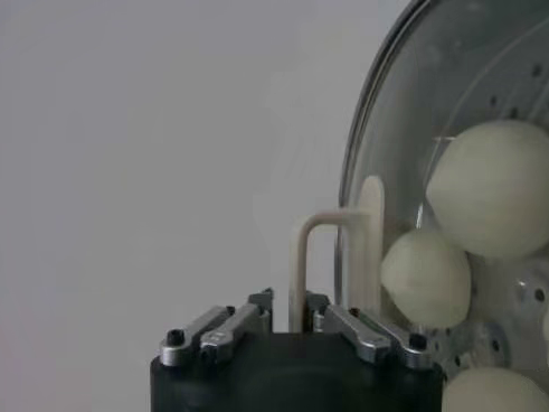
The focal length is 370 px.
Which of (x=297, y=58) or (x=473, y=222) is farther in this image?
(x=297, y=58)

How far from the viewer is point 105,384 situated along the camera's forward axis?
520 mm

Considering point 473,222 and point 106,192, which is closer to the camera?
point 473,222

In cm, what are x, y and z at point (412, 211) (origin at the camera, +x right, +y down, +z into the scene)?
(10.8, 0.4, 28.8)

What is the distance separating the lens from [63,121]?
1.645 feet

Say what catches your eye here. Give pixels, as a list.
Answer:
- round glass lid (362, 147)

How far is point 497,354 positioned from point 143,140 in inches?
18.19

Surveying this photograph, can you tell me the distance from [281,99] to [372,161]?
24.6cm

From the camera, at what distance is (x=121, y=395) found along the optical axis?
52.1cm

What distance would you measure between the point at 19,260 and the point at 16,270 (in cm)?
1.5

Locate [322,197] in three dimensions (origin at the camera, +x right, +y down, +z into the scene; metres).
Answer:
(0.068, -0.012, 0.521)

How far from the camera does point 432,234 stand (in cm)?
25.6

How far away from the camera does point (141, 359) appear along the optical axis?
521 mm

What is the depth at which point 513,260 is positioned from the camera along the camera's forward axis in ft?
0.696

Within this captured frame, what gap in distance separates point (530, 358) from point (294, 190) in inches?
13.90

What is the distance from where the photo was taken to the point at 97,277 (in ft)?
1.697

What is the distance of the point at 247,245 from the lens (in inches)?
20.49
